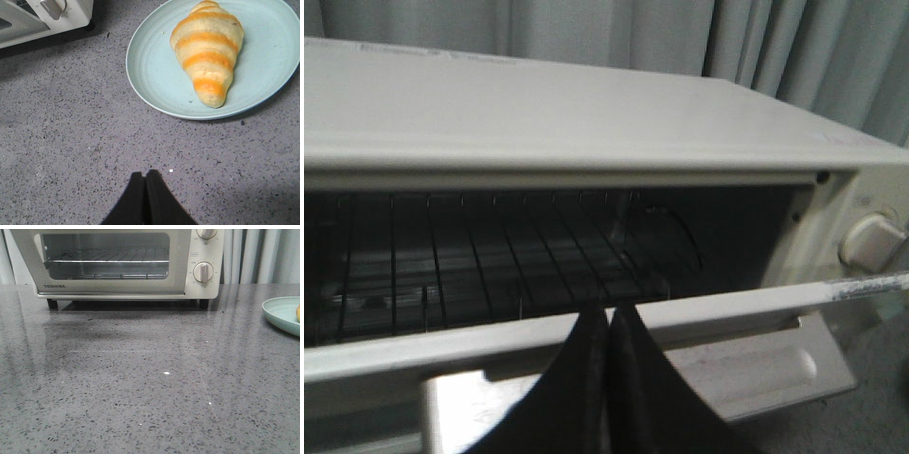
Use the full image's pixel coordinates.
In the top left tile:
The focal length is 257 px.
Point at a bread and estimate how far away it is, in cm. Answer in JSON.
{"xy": [208, 49], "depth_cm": 27.6}
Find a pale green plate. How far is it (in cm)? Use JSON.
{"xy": [156, 68], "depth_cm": 33.9}
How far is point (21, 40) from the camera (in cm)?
40.0
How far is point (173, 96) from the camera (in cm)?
30.9
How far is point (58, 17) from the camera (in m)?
0.351
